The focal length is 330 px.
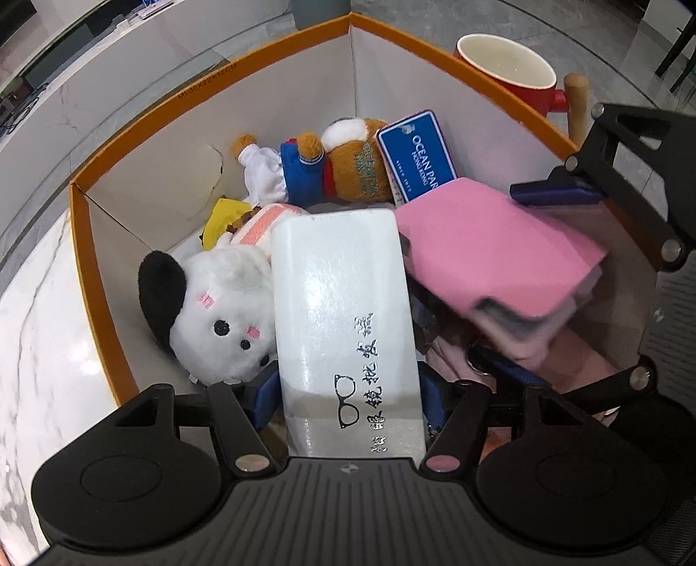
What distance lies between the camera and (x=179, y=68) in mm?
996

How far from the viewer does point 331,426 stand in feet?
0.37

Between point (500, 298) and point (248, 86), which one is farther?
point (248, 86)

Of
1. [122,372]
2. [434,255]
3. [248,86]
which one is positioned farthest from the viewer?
[248,86]

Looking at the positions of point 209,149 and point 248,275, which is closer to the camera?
point 248,275

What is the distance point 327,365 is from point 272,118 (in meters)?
0.17

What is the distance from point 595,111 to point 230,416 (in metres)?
0.16

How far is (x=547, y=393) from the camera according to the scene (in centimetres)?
7.7

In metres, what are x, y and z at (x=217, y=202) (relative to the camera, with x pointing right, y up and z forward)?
(-0.094, 0.064, 0.213)

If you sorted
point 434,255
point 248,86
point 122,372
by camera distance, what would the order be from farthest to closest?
point 248,86, point 434,255, point 122,372

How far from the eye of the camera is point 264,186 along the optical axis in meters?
0.18

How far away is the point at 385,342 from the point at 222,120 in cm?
16.4

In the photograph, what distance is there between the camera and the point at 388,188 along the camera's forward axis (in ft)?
0.62

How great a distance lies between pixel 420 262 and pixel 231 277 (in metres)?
0.09

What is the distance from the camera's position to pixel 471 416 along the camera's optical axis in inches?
2.89

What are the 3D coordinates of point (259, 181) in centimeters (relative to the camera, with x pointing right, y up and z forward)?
(-5.4, 6.6, 18.1)

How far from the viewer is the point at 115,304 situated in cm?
12.3

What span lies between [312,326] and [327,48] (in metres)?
0.18

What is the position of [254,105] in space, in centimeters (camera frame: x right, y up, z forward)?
(-6.0, 11.9, 17.7)

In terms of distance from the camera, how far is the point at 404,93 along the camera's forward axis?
18.2 centimetres

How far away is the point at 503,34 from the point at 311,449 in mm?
1630

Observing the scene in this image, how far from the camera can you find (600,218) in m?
0.11

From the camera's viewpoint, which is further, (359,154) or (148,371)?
(359,154)
